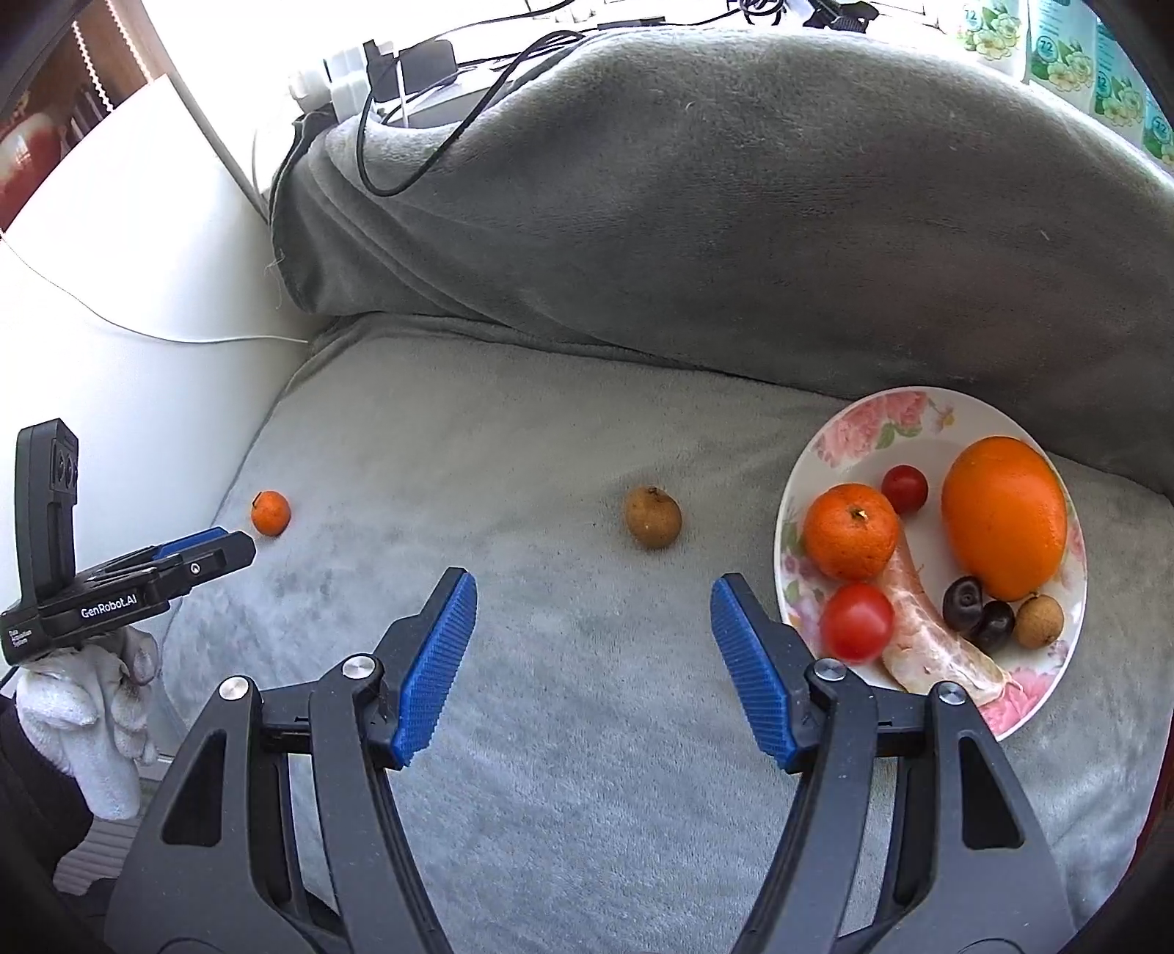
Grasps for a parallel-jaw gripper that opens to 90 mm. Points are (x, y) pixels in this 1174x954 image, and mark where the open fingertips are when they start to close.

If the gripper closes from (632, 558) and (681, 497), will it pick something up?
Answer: Yes

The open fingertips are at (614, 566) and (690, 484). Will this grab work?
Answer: Yes

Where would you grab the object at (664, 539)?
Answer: [[609, 540], [701, 509]]

